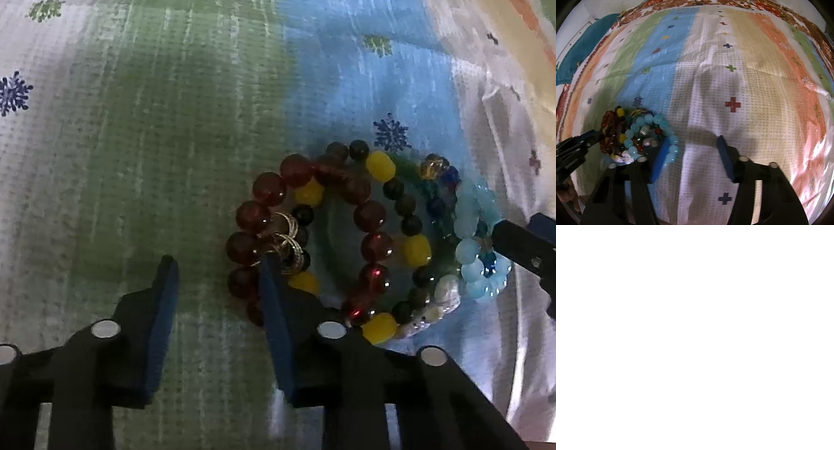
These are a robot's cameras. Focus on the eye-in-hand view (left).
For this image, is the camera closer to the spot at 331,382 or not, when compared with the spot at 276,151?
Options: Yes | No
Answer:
Yes
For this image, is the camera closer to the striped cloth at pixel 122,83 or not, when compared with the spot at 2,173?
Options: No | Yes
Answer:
No
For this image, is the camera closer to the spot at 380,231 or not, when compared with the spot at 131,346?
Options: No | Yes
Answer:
No
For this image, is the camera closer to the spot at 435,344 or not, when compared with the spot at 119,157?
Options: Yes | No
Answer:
No
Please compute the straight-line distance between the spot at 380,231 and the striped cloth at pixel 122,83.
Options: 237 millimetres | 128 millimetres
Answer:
128 millimetres
